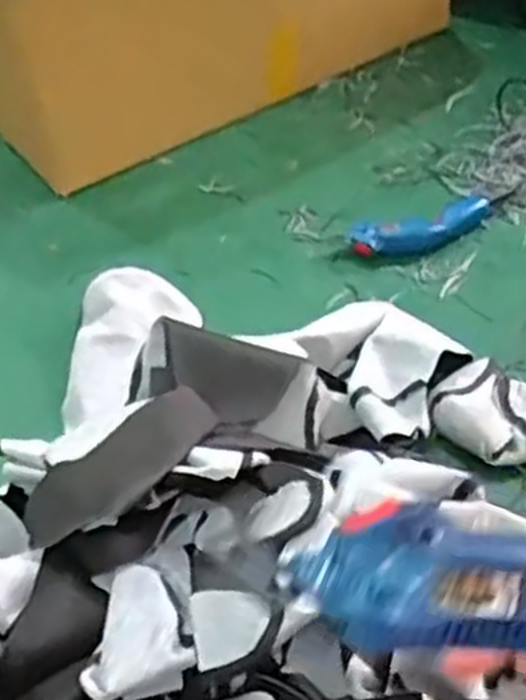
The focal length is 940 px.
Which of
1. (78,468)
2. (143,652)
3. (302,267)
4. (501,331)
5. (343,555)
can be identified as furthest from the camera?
(302,267)

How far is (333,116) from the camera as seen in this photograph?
1574 millimetres

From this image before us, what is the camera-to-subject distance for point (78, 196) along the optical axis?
1.464 meters

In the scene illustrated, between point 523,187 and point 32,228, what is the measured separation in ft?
2.416

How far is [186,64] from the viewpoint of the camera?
4.735ft

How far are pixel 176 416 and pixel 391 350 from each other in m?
0.340

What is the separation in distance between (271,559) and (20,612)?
7.83 inches

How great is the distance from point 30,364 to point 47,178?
0.343 metres

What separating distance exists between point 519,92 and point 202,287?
2.114 feet

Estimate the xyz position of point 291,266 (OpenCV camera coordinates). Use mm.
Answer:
(42, -117, 1355)

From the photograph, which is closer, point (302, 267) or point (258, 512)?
point (258, 512)

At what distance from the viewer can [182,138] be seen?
5.039ft

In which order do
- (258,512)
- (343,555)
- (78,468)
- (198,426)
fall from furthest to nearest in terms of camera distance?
(198,426)
(78,468)
(258,512)
(343,555)

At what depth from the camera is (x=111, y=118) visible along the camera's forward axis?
1.451m

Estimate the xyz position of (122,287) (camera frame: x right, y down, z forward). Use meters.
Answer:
(-0.181, -0.079, 1.245)

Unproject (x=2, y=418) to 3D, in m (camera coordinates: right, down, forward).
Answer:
(-0.335, 0.090, 1.231)

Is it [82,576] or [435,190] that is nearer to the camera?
[82,576]

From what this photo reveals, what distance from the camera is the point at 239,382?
1.008 metres

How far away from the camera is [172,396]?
0.939 metres

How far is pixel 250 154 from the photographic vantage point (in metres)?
1.504

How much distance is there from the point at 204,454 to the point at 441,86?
1.031 metres

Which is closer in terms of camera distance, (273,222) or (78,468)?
(78,468)

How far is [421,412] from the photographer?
3.471 ft
